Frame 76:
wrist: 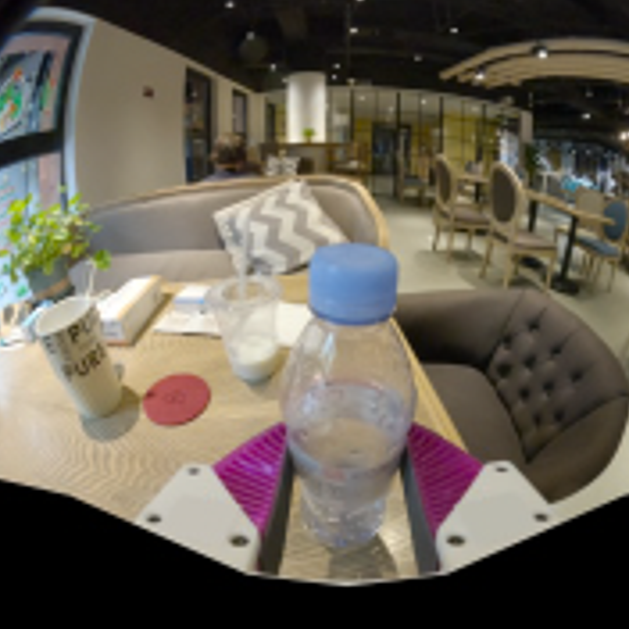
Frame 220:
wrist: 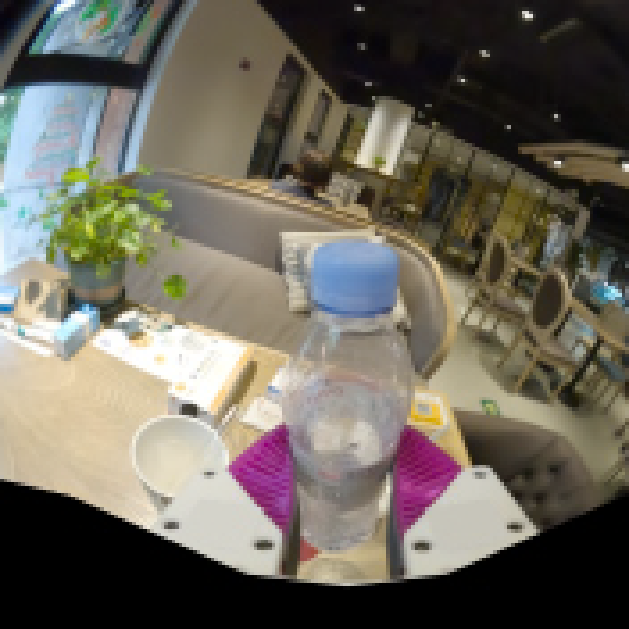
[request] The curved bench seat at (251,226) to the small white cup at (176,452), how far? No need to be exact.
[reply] 129 centimetres.
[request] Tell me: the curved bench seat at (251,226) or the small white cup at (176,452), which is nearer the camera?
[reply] The small white cup.
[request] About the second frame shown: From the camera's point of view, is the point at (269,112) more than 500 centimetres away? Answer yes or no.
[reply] No.
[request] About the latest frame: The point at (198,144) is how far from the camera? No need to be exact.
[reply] 212 centimetres.
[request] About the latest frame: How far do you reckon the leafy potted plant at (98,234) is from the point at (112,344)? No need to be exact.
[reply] 20 centimetres.
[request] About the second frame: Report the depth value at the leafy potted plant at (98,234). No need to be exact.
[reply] 45 centimetres.
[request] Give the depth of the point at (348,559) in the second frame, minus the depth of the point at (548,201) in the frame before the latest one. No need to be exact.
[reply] -187 centimetres.
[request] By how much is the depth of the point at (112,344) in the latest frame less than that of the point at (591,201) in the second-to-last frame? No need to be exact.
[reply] 187 centimetres.
